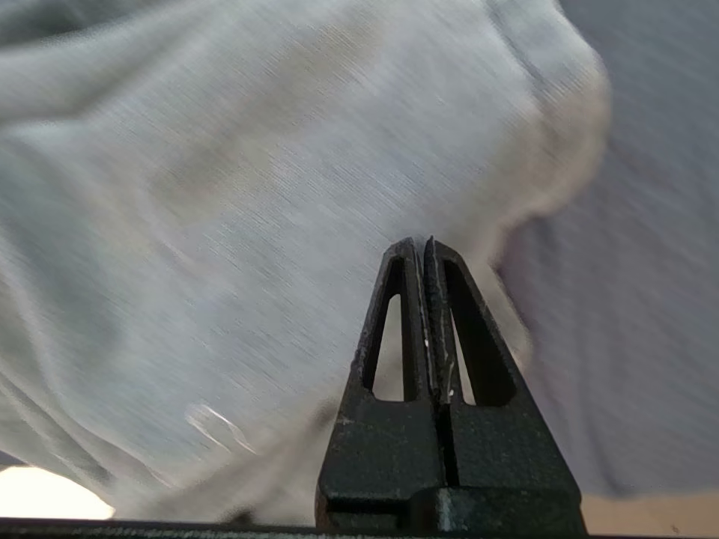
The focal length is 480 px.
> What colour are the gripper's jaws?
The gripper's jaws are black.
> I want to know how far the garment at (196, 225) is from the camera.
Its depth is about 0.190 m.
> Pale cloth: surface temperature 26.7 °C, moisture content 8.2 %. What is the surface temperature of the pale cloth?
26.7 °C
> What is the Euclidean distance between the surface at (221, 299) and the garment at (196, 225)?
They're about 0.030 m apart.
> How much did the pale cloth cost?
The photo can't show what the pale cloth cost.
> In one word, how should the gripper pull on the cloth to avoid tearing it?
Gently
